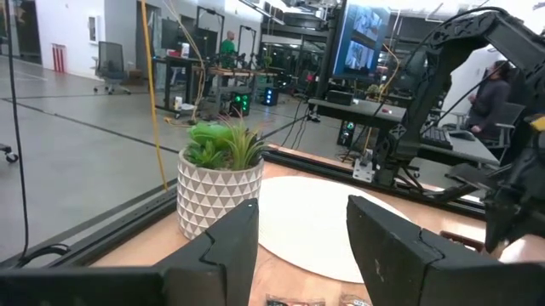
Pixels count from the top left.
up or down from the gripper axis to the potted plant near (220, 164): down
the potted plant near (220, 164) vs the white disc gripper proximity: potted plant
